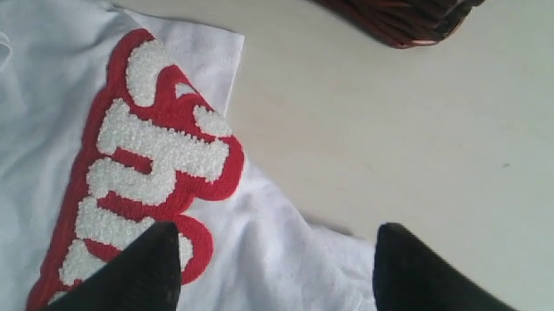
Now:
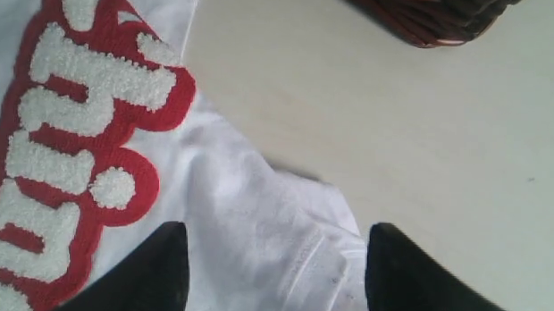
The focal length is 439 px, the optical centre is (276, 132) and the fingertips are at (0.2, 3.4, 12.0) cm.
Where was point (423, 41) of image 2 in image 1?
[400, 42]
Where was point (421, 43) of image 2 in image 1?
[398, 44]
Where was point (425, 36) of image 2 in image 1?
[401, 37]
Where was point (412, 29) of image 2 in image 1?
[389, 32]
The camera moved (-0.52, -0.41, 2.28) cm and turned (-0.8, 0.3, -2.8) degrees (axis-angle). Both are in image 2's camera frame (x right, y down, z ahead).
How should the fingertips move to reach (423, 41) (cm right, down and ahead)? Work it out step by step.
Same point in image 1: (400, 42)
Lens distortion: small
Corrected for the turn = (400, 42) rotated by (0.8, -0.3, 2.8) degrees = (402, 42)
Disparity in x = 402 - 423 = -21 px
Pixels from centre = 402 - 276 = 126 px
Depth = (focal length * move right - pixels from centre * move ahead) / disparity = (439 * (-0.52) - 126 * 2.28) / (-21) = (-228.28 - 287.28) / (-21) = -515.56 / (-21) = 24.6 cm
Right of the camera = (x - centre x) * depth / focal length = (423 - 276) * 24.6 / 439 = 8.2 cm
Down from the camera = (y - centre y) * depth / focal length = (41 - 132) * 24.6 / 439 = -5.1 cm
Offset = (right, down, depth) - fingertips = (8.2, -5.1, 24.6) - (0.2, 3.4, 12.0) = (8.0, -8.5, 12.6) cm
If I closed now, would that point be between the fingertips? no
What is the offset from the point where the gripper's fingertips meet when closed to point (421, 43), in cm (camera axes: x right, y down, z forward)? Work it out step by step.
Same point in image 1: (398, 44)
Lens distortion: small
Corrected for the turn = (398, 44) rotated by (0.8, -0.3, 2.8) degrees = (400, 44)
Disparity in x = 400 - 421 = -21 px
Pixels from centre = 400 - 276 = 124 px
Depth = (focal length * move right - pixels from centre * move ahead) / disparity = (439 * (-0.52) - 124 * 2.28) / (-21) = (-228.28 - 282.72) / (-21) = -511 / (-21) = 24.3 cm
Right of the camera = (x - centre x) * depth / focal length = (421 - 276) * 24.3 / 439 = 8.0 cm
Down from the camera = (y - centre y) * depth / focal length = (43 - 132) * 24.3 / 439 = -4.9 cm
Offset = (right, down, depth) - fingertips = (8.0, -4.9, 24.3) - (0.2, 3.4, 12.0) = (7.8, -8.3, 12.3) cm
If I closed now, would that point be between the fingertips? no
